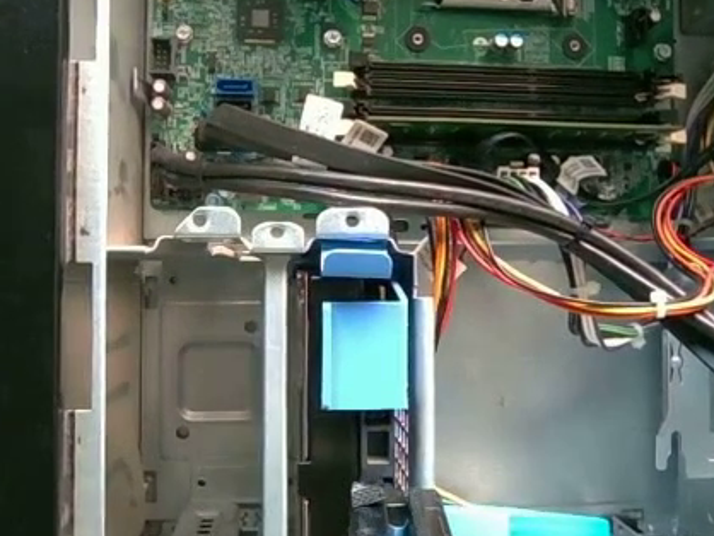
[INFO] the surface at [195, 381] distance to camera: 12 in
[INFO] the surface at [122, 374] depth: 11 in
[INFO] estimated depth of the surface at [357, 74]: 11 in
[INFO] the surface at [357, 74] → the surface at [173, 145] length: 3 in
[INFO] sensor-to-surface at [173, 145] distance: 12 in
[INFO] viewer distance to the surface at [127, 402]: 11 in
[INFO] range to the surface at [422, 89]: 12 in
